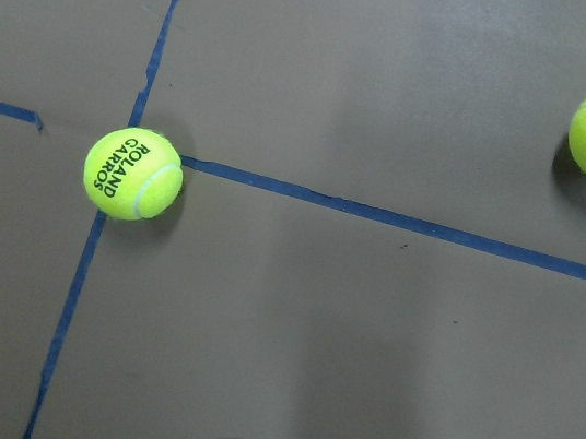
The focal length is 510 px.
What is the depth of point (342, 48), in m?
0.408
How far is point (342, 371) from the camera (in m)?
0.371
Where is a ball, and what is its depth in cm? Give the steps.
Location: (132, 171)
Edge pixels: (132, 128), (132, 220)
Apparent span = 220 − 128 = 92 px
Physical span ≈ 6.6 cm
Depth = focal length × physical span ÷ apparent span = 510 × 6.6 ÷ 92 = 36.6 cm
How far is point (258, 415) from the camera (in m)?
0.374
